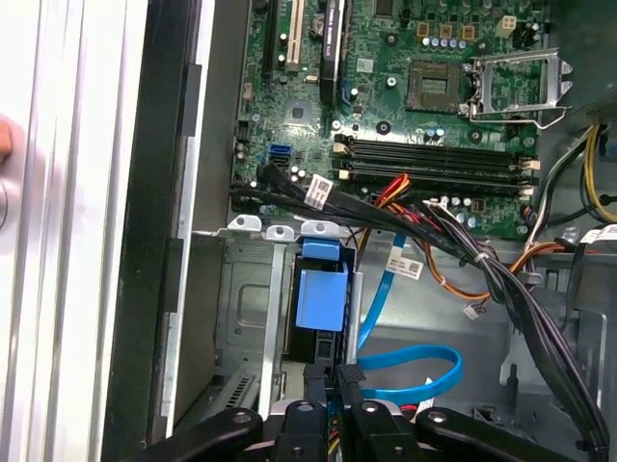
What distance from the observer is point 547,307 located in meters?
0.264

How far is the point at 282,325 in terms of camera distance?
17.8 cm

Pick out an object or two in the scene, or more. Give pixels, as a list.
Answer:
- flat blue cable (445, 381)

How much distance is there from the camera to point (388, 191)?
24.9cm

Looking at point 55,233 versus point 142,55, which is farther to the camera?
point 55,233

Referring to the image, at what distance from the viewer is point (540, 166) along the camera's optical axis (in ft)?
1.041

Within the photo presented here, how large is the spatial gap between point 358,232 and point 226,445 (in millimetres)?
187

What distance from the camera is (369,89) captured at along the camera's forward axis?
0.317m

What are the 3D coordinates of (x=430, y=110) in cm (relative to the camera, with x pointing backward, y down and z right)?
(-31.2, -10.3, 10.2)

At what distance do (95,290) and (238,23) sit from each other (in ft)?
0.843

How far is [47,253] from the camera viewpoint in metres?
0.343

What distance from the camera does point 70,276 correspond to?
34.2 cm

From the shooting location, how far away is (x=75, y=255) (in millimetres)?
342

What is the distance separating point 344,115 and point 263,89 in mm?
71

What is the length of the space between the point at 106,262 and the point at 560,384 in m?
0.347

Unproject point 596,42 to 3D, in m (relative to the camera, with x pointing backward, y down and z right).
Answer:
(-0.261, -0.133, 0.200)

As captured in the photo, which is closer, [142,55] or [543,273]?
[142,55]

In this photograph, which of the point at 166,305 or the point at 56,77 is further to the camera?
the point at 56,77
